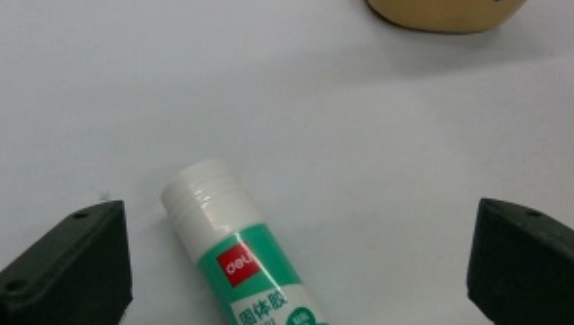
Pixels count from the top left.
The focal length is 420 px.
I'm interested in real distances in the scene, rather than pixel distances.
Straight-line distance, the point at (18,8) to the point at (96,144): 0.08 meters.
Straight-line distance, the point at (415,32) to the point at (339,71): 0.05 meters.
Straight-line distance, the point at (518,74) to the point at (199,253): 0.18 meters.
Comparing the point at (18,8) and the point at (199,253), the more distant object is the point at (18,8).
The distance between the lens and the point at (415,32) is 0.22 meters.
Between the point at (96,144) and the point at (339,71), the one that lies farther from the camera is the point at (339,71).
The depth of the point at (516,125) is 0.20 meters.
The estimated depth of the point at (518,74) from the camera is 0.21 meters.
